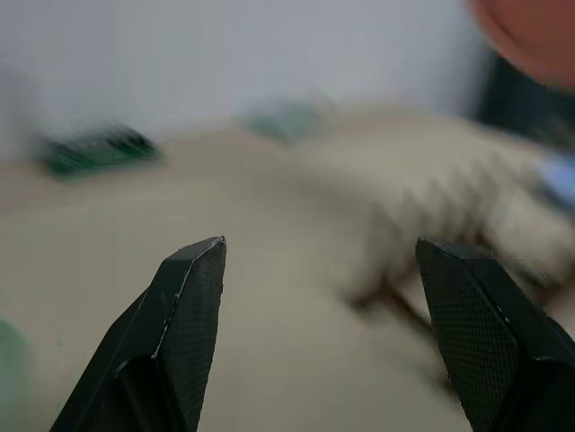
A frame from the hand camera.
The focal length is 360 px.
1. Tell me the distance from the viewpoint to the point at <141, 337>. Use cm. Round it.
6
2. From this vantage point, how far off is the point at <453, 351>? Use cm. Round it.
8
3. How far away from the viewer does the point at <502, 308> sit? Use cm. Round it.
6
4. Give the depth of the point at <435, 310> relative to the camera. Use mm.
93
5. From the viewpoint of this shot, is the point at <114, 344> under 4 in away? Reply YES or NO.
YES
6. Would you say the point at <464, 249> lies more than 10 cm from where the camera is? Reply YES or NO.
NO
